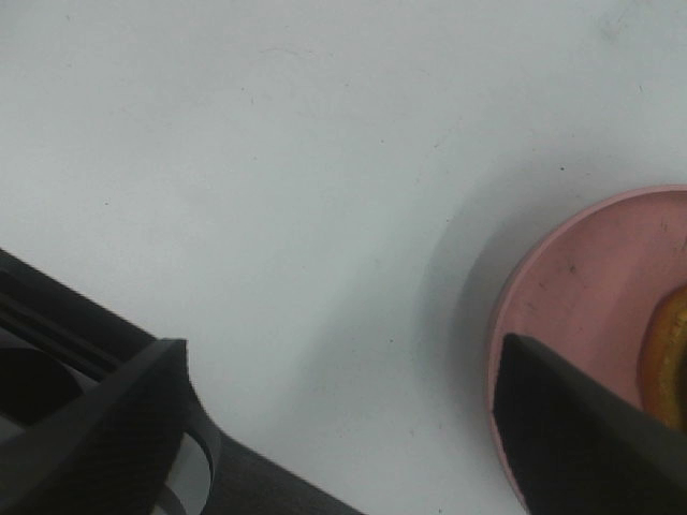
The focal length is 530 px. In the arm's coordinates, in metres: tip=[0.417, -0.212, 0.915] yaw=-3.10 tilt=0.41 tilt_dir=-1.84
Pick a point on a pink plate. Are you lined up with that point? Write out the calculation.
Pink plate: at (568, 291)
Spot straight below the gripper: (295, 302)
Gap right in the picture ≈ 0.147 m
Gap up in the picture ≈ 0.006 m
Picture right, in the arm's axes = (cos(yaw), sin(yaw)) = (cos(-3.10), sin(-3.10)) = (-0.999, -0.042)
Picture up, in the arm's axes = (-sin(yaw), cos(yaw)) = (0.042, -0.999)
Move = gap right × picture right + gap up × picture up = 0.147 × (-0.999, -0.042) + 0.006 × (0.042, -0.999) = (-0.147, -0.012) m
New position = tip + move = (0.417, -0.212) + (-0.147, -0.012) = (0.270, -0.224) m
Distance to move = √((-0.147)² + (-0.012)²) = 0.147 m
Lined up (within 0.02 m)? 0.147 ≥ 0.02, so no
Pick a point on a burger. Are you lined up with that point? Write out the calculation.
Burger: at (667, 355)
Spot straight below the gripper: (295, 302)
Gap right in the picture ≈ 0.184 m
Gap up in the picture ≈ -0.025 m
Picture right, in the arm's axes = (cos(yaw), sin(yaw)) = (cos(-3.10), sin(-3.10)) = (-0.999, -0.042)
Picture up, in the arm's axes = (-sin(yaw), cos(yaw)) = (0.042, -0.999)
Move = gap right × picture right + gap up × picture up = 0.184 × (-0.999, -0.042) + (-0.025) × (0.042, -0.999) = (-0.185, 0.017) m
New position = tip + move = (0.417, -0.212) + (-0.185, 0.017) = (0.232, -0.195) m
Distance to move = √((-0.185)² + 0.017²) = 0.186 m
Lined up (within 0.02 m)? 0.186 ≥ 0.02, so no
